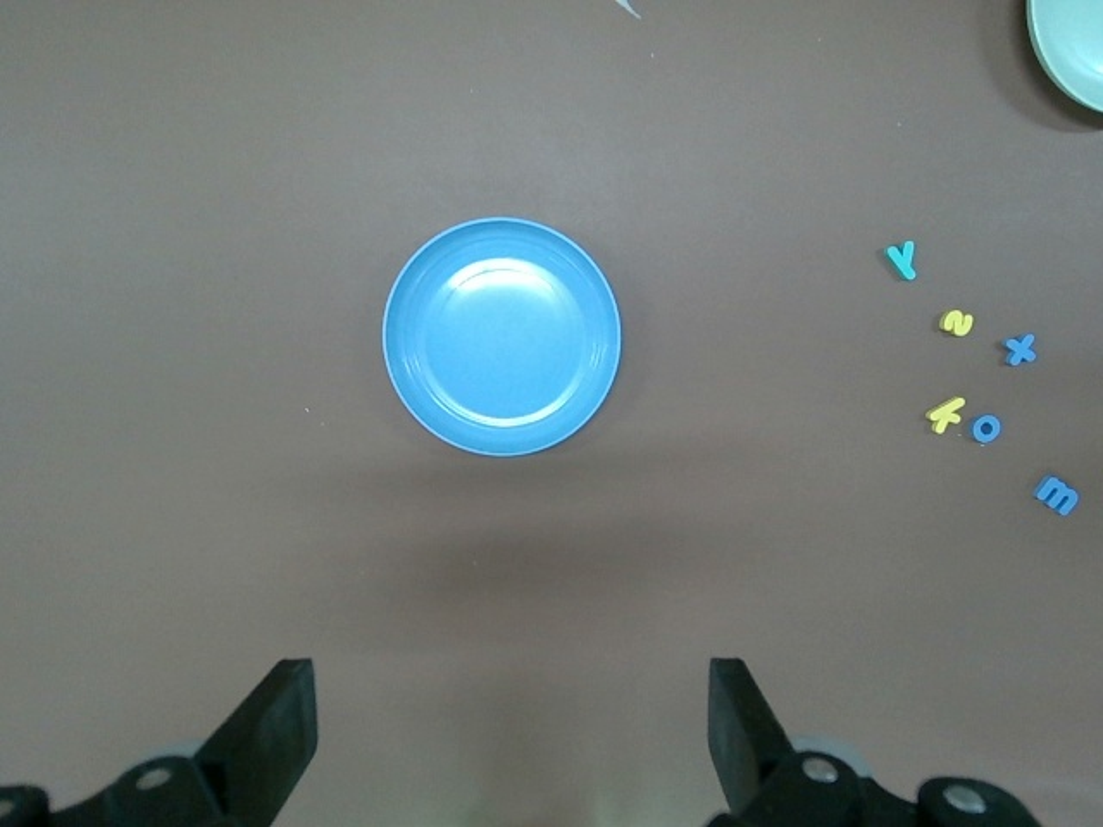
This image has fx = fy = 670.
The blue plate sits 0.571 m from the camera.
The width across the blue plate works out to 0.199 m.
